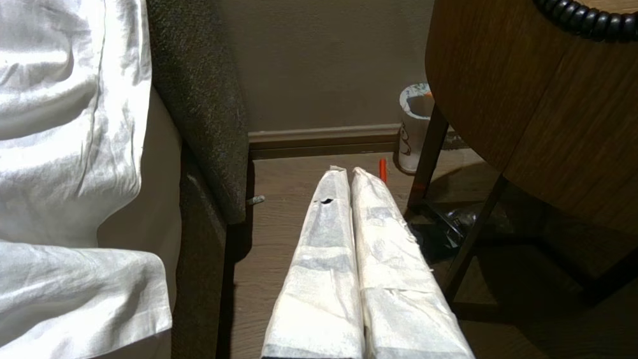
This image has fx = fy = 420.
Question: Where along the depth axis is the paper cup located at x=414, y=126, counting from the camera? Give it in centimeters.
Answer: About 79.7 centimeters

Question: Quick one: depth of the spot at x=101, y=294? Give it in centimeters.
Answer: About 22.4 centimeters

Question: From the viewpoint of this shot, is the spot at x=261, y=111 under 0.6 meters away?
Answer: No

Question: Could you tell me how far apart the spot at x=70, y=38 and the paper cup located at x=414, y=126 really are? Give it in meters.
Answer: About 0.614 meters

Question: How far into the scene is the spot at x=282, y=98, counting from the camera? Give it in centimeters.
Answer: About 85.4 centimeters

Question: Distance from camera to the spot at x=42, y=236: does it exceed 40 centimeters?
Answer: No

